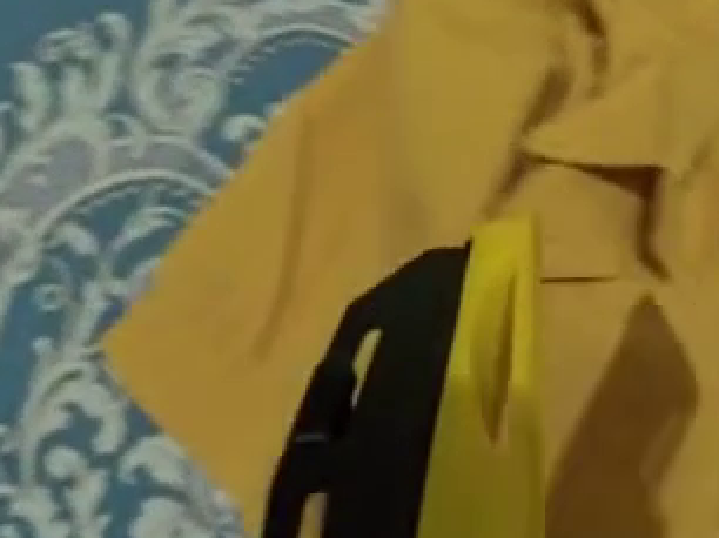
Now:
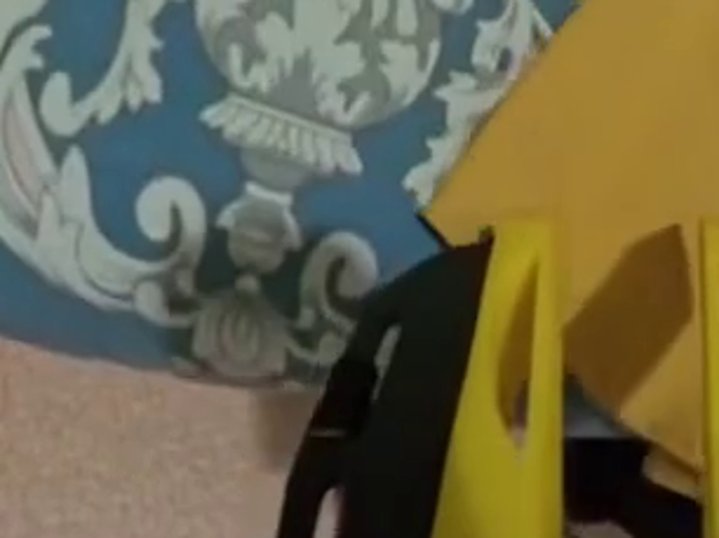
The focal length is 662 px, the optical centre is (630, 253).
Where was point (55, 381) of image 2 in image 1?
out of view
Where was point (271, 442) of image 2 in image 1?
out of view
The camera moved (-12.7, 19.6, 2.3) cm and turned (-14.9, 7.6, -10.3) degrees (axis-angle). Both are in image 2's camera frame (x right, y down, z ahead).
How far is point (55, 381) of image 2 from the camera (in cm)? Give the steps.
In image 1: out of view, so can't triangulate
Estimated depth ≈ 58.5 cm
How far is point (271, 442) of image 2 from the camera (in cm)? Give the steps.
In image 1: out of view, so can't triangulate
Estimated depth ≈ 72.8 cm
